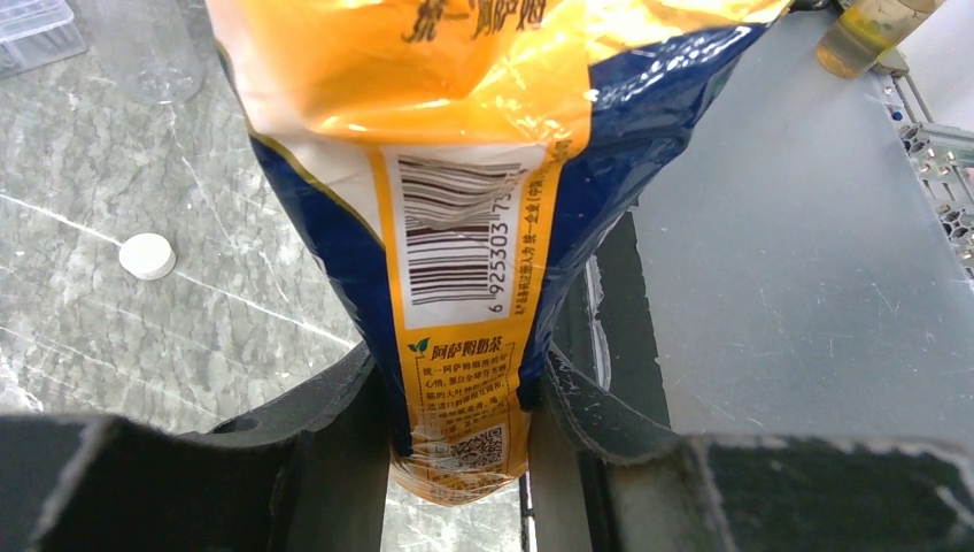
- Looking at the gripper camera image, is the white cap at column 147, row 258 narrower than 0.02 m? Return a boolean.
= false
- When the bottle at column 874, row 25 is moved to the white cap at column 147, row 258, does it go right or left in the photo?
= left
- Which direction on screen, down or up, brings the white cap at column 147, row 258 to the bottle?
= up
